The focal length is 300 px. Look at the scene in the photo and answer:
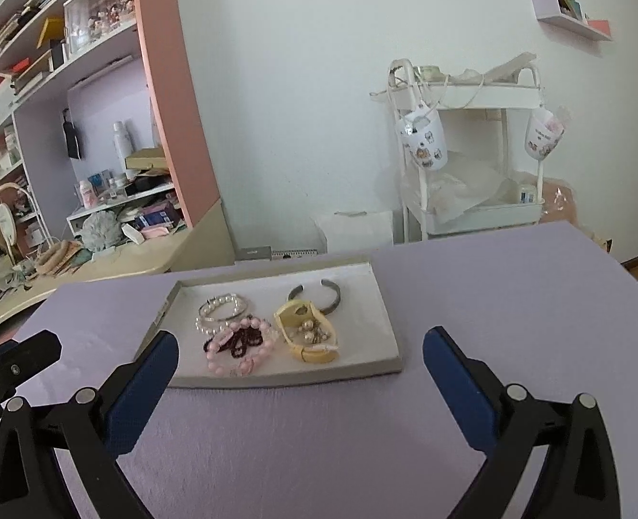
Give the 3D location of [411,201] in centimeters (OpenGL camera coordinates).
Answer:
(24.9, 15.3, -75.8)

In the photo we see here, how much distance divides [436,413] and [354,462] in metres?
0.081

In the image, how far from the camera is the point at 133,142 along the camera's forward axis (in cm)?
77.6

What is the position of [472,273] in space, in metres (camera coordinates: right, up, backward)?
(0.212, -0.021, -0.368)

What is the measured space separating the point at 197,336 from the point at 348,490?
0.257 m

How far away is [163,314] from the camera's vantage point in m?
0.361

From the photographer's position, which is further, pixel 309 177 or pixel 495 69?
pixel 309 177

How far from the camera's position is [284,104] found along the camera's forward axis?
2.526ft

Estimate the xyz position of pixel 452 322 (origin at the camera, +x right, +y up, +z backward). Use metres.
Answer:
(0.151, -0.072, -0.304)

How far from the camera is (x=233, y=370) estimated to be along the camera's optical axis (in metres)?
0.290

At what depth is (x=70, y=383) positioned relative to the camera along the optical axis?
26.9 centimetres

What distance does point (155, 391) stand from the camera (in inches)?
3.14

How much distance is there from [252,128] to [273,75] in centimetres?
17.4

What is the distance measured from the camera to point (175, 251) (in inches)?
23.64

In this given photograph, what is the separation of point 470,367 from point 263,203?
2.975ft

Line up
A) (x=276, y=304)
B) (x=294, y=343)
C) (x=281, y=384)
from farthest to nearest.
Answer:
1. (x=276, y=304)
2. (x=294, y=343)
3. (x=281, y=384)

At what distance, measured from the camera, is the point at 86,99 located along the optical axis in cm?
67.1

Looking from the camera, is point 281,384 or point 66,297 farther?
point 66,297

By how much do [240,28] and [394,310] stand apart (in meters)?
0.846

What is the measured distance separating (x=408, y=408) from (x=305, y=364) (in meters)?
0.113

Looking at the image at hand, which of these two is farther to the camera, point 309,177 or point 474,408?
point 309,177

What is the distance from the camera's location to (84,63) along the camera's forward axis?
1.622 feet

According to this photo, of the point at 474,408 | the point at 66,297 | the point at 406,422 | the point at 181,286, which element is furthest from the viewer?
the point at 66,297
